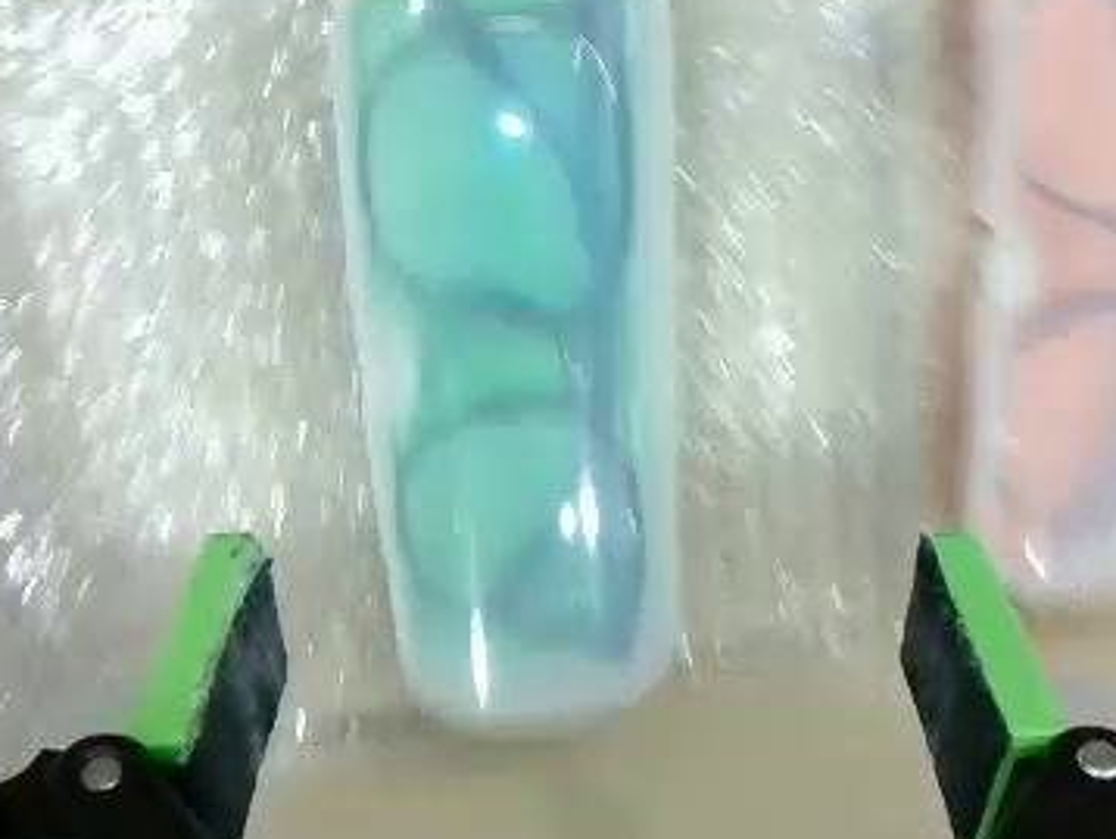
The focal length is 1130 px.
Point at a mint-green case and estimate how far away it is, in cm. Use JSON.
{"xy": [509, 322], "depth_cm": 20.1}
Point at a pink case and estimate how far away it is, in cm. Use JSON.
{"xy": [1114, 229], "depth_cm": 21.8}
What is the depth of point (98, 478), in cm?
21.2
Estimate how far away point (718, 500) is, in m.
0.239
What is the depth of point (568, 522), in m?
0.218
